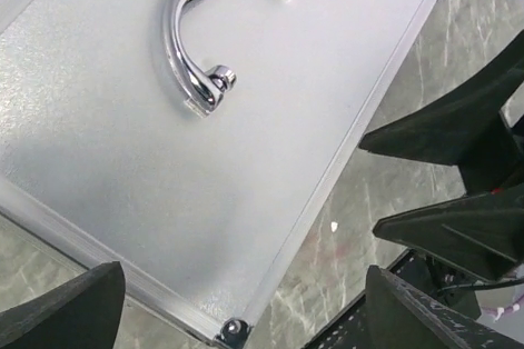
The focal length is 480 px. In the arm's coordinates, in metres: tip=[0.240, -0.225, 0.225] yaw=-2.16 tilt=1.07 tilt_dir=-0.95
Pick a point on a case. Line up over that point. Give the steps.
Case: pixel (160, 163)
Spot straight below the gripper: (176, 270)
Error right in the picture ≈ -0.008 m
Error up in the picture ≈ 0.043 m
Picture right, in the arm's axes = (cos(yaw), sin(yaw)) = (cos(-2.16), sin(-2.16)) = (-0.556, -0.831)
Picture up, in the arm's axes = (-sin(yaw), cos(yaw)) = (0.831, -0.556)
Move = error right · picture right + error up · picture up = -0.008 · (-0.556, -0.831) + 0.043 · (0.831, -0.556) = (0.040, -0.017) m
Target = tip + move = (0.240, -0.225) + (0.040, -0.017) = (0.280, -0.242) m
Length of the move = √(0.040² + (-0.017)²) = 0.043 m
Lined up to begin with (within 0.02 m)? 0.043 ≥ 0.02, so no
